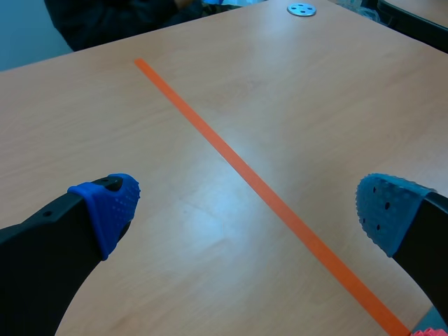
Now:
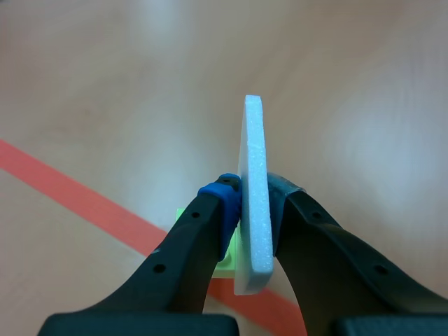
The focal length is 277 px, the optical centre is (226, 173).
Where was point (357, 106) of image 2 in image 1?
[358, 127]
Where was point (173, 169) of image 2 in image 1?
[248, 123]
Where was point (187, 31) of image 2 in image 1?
[281, 56]
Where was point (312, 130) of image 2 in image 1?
[326, 130]
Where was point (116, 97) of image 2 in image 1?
[230, 81]
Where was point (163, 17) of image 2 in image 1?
[270, 44]
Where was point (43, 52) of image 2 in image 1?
[198, 45]
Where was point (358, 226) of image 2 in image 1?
[326, 177]
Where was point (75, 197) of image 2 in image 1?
[199, 120]
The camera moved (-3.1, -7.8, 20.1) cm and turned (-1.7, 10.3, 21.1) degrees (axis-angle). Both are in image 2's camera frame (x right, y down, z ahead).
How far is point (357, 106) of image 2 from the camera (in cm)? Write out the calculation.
In image 1: (358, 127)
Lens distortion: small
With the camera's turn undone = (358, 127) rotated by (1.7, -10.3, -21.1) degrees = (278, 88)
Disparity in x = 278 - 357 = -79 px
Pixels from centre = 278 - 226 = 52 px
Depth = (focal length · move right - pixels from centre · move ahead) / disparity = (277 · (-3.1) - 52 · 20.1) / (-79) = (-858.7 - 1045.2) / (-79) = -1903.9 / (-79) = 24.1 cm
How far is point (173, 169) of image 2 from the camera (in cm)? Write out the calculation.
In image 1: (248, 123)
Lens distortion: small
With the camera's turn undone = (248, 123) rotated by (1.7, -10.3, -21.1) degrees = (178, 119)
Disparity in y = 119 - 169 = -50 px
Pixels from centre = 119 - 173 = -54 px
Depth = (focal length · move down - pixels from centre · move ahead) / disparity = (277 · (-7.8) - (-54) · 20.1) / (-50) = (-2160.6 - (-1085.4)) / (-50) = -1075.2 / (-50) = 21.5 cm
